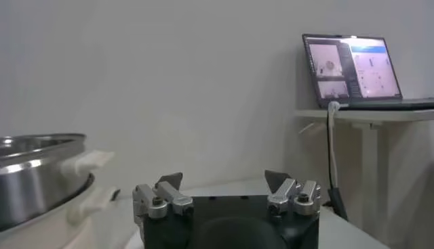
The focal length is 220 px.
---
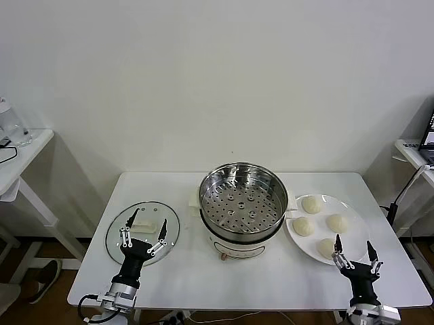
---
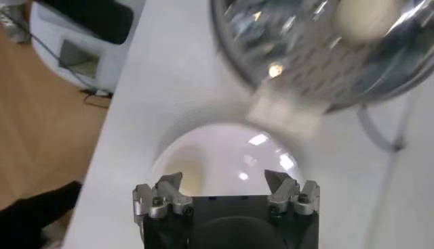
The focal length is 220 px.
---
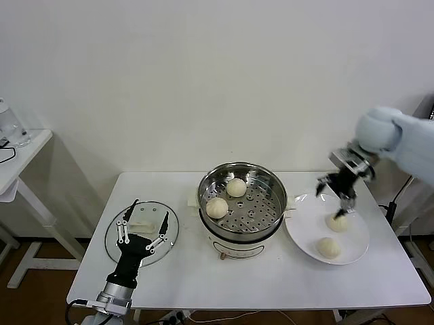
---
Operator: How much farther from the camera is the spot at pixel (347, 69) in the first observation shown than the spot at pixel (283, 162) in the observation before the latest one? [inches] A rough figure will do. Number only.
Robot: 11
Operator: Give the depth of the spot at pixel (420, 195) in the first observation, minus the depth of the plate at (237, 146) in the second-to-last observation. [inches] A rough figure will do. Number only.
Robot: 18
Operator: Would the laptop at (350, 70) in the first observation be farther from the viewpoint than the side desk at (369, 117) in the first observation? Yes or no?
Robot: yes
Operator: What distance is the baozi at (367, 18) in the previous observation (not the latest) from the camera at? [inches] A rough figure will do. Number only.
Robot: 11
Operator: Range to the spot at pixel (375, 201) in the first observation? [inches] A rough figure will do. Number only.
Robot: 21
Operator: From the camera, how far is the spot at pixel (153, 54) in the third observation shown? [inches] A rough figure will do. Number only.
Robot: 18
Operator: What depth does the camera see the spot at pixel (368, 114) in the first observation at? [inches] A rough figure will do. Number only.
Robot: 20
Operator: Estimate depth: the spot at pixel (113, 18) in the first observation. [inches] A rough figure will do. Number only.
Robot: 22
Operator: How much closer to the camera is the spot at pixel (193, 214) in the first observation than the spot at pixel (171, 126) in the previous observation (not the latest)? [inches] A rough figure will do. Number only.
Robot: 12
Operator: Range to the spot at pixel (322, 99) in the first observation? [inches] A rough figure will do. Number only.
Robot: 27
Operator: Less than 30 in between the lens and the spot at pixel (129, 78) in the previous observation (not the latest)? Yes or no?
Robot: yes
